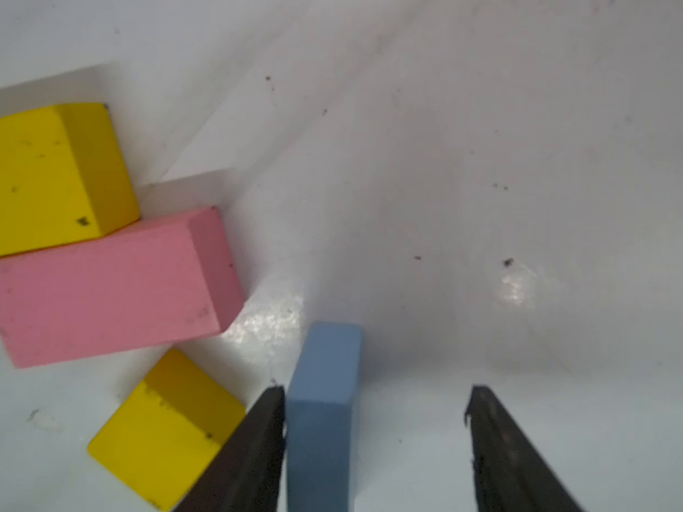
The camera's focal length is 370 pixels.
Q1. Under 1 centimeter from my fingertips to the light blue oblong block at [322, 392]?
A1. No.

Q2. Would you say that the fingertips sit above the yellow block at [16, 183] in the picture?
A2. No.

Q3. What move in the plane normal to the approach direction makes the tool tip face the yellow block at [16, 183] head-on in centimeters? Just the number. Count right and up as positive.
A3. (-8.5, +5.3)

